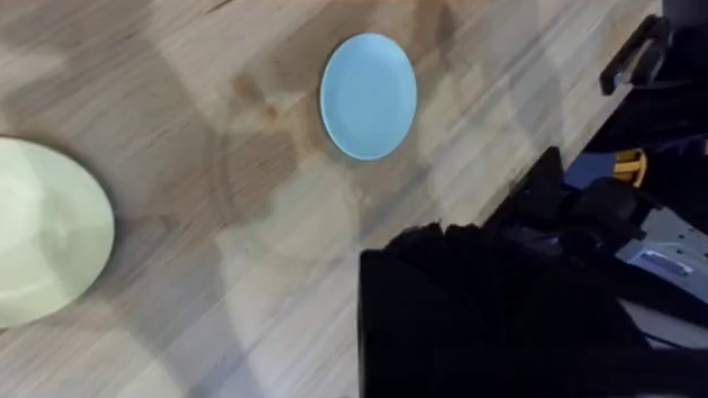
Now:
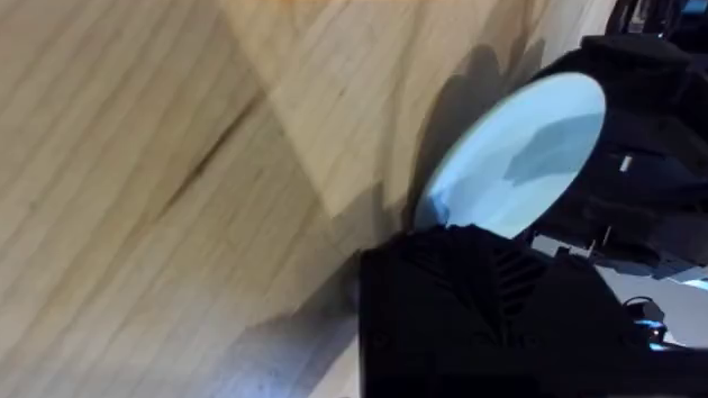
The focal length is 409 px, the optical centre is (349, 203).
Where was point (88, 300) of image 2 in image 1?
[180, 27]
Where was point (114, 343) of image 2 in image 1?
[183, 46]
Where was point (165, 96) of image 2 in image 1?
out of view
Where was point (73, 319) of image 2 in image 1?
[175, 30]
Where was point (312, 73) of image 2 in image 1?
out of view
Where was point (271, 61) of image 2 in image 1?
out of view
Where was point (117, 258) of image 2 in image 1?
[190, 19]
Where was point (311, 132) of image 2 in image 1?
[264, 16]
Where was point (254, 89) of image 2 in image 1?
out of view
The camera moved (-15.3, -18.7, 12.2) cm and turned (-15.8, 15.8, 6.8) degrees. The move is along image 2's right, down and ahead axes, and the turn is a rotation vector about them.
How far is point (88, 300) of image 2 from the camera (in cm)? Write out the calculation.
In image 1: (180, 27)
Lens distortion: small
Corrected for the turn = (180, 27) rotated by (15.8, -15.8, -6.8) degrees = (-68, -148)
Shift in y = -148 - 300 = -448 px
Pixels from centre = -148 - 203 = -351 px
Depth = (focal length × move down - pixels from centre × move ahead) / shift = (409 × (-18.7) - (-351) × 12.2) / (-448) = (-7648.3 - (-4282.2)) / (-448) = -3366.1 / (-448) = 7.5 cm
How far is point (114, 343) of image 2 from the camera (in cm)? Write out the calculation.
In image 1: (183, 46)
Lens distortion: small
Corrected for the turn = (183, 46) rotated by (15.8, -15.8, -6.8) degrees = (-53, -116)
Shift in y = -116 - 343 = -459 px
Pixels from centre = -116 - 203 = -319 px
Depth = (focal length × move down - pixels from centre × move ahead) / shift = (409 × (-18.7) - (-319) × 12.2) / (-459) = (-7648.3 - (-3891.8)) / (-459) = -3756.5 / (-459) = 8.2 cm
